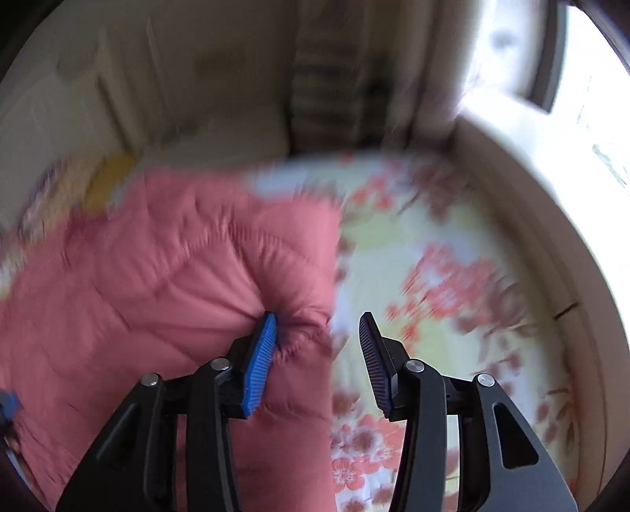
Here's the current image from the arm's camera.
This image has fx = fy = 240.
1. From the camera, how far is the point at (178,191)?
18.1 centimeters
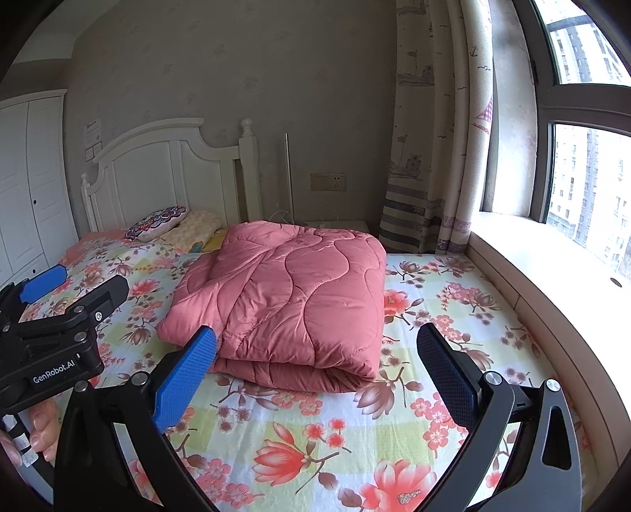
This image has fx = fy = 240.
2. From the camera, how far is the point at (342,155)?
111.3 centimeters
